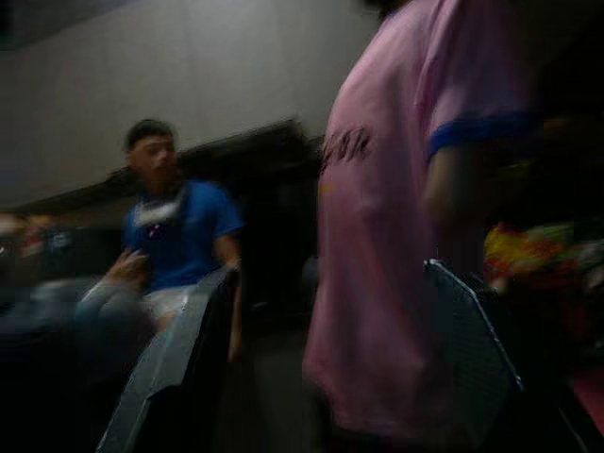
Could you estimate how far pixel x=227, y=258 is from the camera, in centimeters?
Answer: Approx. 130.3 centimeters
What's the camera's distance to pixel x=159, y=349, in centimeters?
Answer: Approx. 7.5 centimeters
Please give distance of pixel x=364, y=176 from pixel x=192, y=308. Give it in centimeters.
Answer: Approx. 46.6 centimeters
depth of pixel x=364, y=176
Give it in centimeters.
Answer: Approx. 53.0 centimeters
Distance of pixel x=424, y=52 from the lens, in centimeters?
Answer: Approx. 46.1 centimeters
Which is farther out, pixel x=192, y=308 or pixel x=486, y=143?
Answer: Pixel x=486, y=143
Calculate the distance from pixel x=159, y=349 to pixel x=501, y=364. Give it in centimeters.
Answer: Approx. 6.7 centimeters
